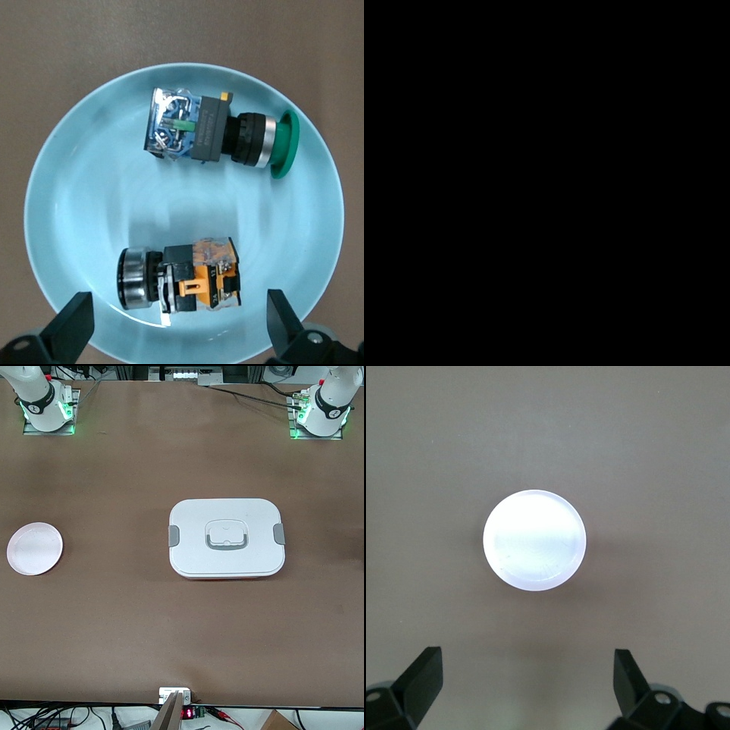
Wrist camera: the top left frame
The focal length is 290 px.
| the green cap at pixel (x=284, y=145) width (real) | 12 millimeters |
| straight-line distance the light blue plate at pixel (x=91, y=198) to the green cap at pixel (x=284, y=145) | 118 millimeters |
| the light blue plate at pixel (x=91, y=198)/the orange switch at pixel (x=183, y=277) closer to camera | The orange switch |
